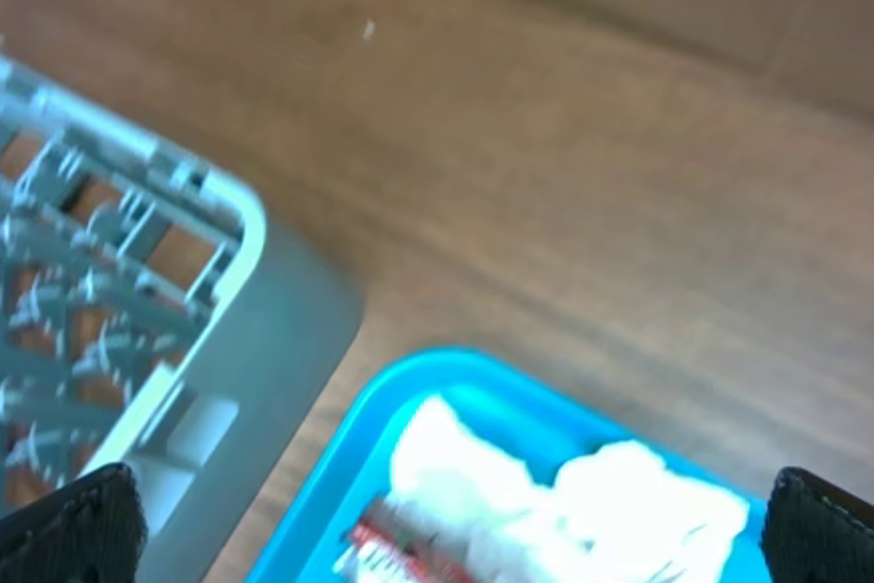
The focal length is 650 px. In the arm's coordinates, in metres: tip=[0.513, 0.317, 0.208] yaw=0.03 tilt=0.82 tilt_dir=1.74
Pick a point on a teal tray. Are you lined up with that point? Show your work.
Teal tray: pixel (539, 425)
Where the gripper would land if lowered vertically: (519, 516)
Error right in the image ≈ 0.009 m
Error up in the image ≈ 0.039 m
Image right, in the arm's axes = (cos(yaw), sin(yaw)) = (cos(0.03), sin(0.03)) = (1.000, 0.030)
Image up, in the arm's axes = (-sin(yaw), cos(yaw)) = (-0.030, 1.000)
Move = error right · image right + error up · image up = 0.009 · (1.000, 0.030) + 0.039 · (-0.030, 1.000) = (0.008, 0.039) m
Goal = tip + move = (0.513, 0.317) + (0.008, 0.039) = (0.521, 0.356) m
Distance to move = √(0.008² + 0.039²) = 0.040 m
Lined up (within 0.02 m)? 0.040 ≥ 0.02, so no
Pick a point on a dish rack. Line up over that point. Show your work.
Dish rack: pixel (79, 316)
Where the gripper would land if lowered vertically: (519, 516)
Error right in the image ≈ -0.241 m
Error up in the image ≈ 0.101 m
Image right, in the arm's axes = (cos(yaw), sin(yaw)) = (cos(0.03), sin(0.03)) = (1.000, 0.030)
Image up, in the arm's axes = (-sin(yaw), cos(yaw)) = (-0.030, 1.000)
Move = error right · image right + error up · image up = -0.241 · (1.000, 0.030) + 0.101 · (-0.030, 1.000) = (-0.244, 0.094) m
Goal = tip + move = (0.513, 0.317) + (-0.244, 0.094) = (0.269, 0.411) m
Distance to move = √((-0.244)² + 0.094²) = 0.261 m
Lined up already (within 0.02 m)? 0.261 ≥ 0.02, so no
